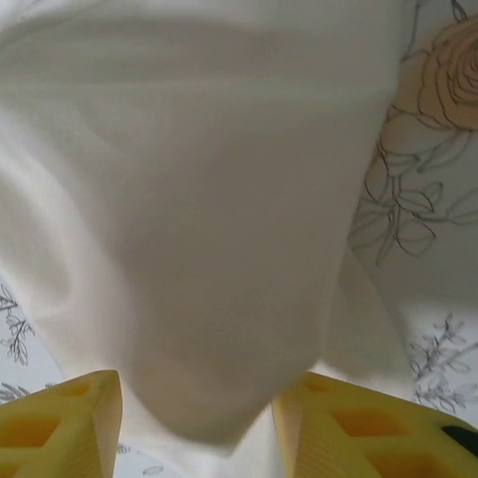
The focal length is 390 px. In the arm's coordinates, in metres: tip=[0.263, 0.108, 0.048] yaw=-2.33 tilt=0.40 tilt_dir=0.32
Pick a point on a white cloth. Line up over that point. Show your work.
White cloth: pixel (190, 139)
Spot straight below the gripper: (228, 332)
Gap right in the picture ≈ -0.013 m
Gap up in the picture ≈ 0.058 m
Picture right, in the arm's axes = (cos(yaw), sin(yaw)) = (cos(-2.33), sin(-2.33)) = (-0.688, -0.725)
Picture up, in the arm's axes = (-sin(yaw), cos(yaw)) = (0.725, -0.688)
Move = gap right × picture right + gap up × picture up = -0.013 × (-0.688, -0.725) + 0.058 × (0.725, -0.688) = (0.051, -0.030) m
Target = tip + move = (0.263, 0.108) + (0.051, -0.030) = (0.314, 0.078) m
Distance to move = √(0.051² + (-0.030)²) = 0.059 m
Already lined up (within 0.02 m)? 0.059 ≥ 0.02, so no
